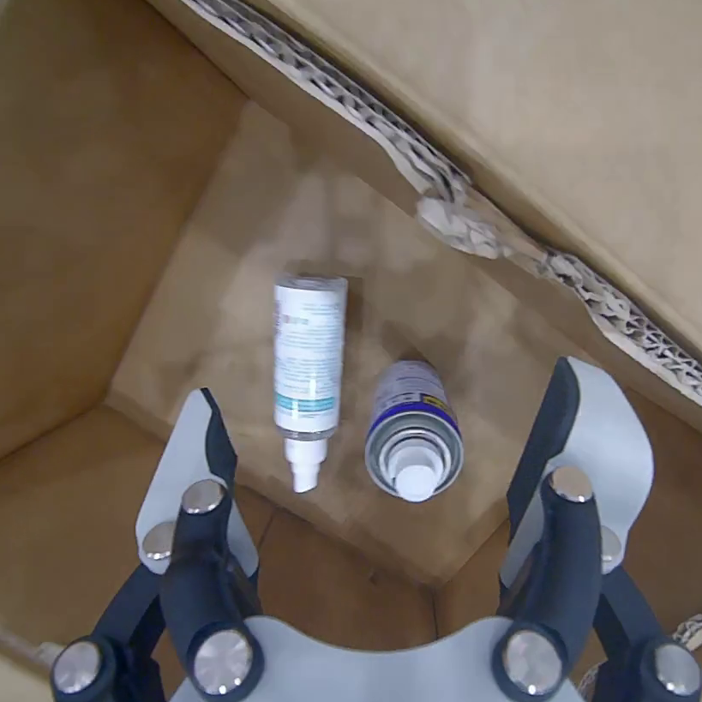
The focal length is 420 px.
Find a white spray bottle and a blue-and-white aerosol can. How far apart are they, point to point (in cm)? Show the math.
White spray bottle: pixel (307, 355), depth ~ 22.9 cm
Blue-and-white aerosol can: pixel (411, 432), depth ~ 17.8 cm
Gap across the image ~ 6.7 cm
Depth gap = 22.9 - 17.8 = 5.1 cm
Total distance = sqrt(gap across the image**2 + depth gap**2) = sqrt(6.7**2 + 5.1**2) = 8.4 cm
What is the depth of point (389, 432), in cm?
18.1
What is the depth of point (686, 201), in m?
0.096
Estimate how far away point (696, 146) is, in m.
0.091
